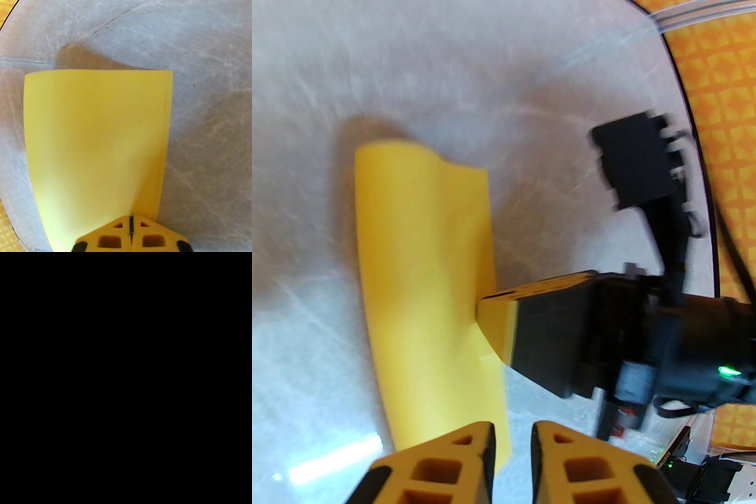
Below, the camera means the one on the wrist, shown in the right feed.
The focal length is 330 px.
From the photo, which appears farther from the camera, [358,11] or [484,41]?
[484,41]

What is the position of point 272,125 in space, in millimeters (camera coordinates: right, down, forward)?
(-112, -63, 120)

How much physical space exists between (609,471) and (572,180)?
0.219 meters

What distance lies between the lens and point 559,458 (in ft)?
0.213

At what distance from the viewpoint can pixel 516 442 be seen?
0.689 feet

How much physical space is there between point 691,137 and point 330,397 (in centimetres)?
57.3

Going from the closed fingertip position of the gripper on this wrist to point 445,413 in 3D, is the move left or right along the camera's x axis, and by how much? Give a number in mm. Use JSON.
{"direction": "left", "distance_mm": 27}

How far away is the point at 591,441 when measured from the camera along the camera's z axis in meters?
0.071

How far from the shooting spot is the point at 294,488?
11.1cm

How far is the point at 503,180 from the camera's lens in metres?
0.208

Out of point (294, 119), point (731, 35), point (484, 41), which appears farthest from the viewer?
point (731, 35)

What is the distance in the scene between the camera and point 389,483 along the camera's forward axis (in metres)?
0.053

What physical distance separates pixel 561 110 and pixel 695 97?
448 mm

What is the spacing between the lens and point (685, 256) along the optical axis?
0.133m

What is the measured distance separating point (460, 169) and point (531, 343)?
101 mm

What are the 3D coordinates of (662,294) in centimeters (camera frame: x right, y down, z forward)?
(7.2, 1.9, 13.6)

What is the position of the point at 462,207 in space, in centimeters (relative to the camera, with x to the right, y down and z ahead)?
(-2.3, -2.4, 18.1)

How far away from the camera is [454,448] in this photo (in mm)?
69

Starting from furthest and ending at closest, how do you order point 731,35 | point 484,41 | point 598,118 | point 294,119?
point 731,35
point 598,118
point 484,41
point 294,119

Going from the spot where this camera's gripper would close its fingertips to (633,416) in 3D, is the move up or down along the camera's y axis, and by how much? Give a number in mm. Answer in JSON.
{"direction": "down", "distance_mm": 21}

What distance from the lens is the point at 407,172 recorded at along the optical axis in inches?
5.68

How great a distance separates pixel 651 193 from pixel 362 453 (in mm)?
196

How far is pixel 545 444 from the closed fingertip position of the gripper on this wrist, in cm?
2.4

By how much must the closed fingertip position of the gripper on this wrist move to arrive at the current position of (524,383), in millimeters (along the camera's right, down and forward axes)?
(19, 41, 125)

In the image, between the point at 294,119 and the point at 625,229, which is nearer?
the point at 294,119

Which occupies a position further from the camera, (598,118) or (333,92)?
(598,118)

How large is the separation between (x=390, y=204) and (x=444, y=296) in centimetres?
5.4
